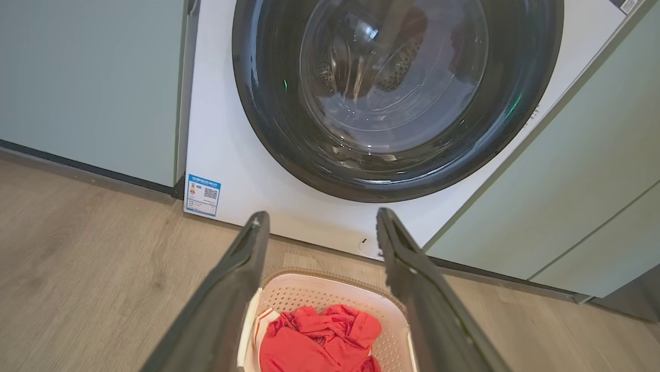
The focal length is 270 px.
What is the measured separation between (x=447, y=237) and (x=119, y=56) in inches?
31.25

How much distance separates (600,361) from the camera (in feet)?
2.716

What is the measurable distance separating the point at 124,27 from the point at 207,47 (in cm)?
13.0

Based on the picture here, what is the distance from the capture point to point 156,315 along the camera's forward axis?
491 millimetres

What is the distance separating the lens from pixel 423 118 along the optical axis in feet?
1.656

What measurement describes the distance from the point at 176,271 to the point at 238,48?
17.97 inches

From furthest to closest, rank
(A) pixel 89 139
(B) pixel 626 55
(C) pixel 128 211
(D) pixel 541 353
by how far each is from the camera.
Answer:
(D) pixel 541 353
(C) pixel 128 211
(A) pixel 89 139
(B) pixel 626 55

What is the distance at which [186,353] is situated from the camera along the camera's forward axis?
0.201ft

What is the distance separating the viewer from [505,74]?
42.1cm

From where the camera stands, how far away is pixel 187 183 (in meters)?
0.586

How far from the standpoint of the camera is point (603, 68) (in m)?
0.449

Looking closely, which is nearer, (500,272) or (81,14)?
(81,14)

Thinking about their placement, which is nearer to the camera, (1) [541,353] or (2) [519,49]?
(2) [519,49]

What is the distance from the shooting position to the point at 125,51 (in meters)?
0.420

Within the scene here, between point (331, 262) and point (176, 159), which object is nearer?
point (176, 159)

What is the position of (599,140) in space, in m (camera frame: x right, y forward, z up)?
(0.564, 0.545, 0.095)

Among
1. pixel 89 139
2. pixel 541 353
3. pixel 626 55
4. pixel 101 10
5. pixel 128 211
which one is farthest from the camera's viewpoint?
pixel 541 353

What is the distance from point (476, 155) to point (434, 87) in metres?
0.147

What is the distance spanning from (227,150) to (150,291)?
30.8 cm

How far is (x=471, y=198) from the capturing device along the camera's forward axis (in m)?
0.633

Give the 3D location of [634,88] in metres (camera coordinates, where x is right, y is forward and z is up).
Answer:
(0.568, 0.473, 0.182)

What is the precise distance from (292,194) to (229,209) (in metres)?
0.158

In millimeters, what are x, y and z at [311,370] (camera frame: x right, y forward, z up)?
(-31, 452, -307)
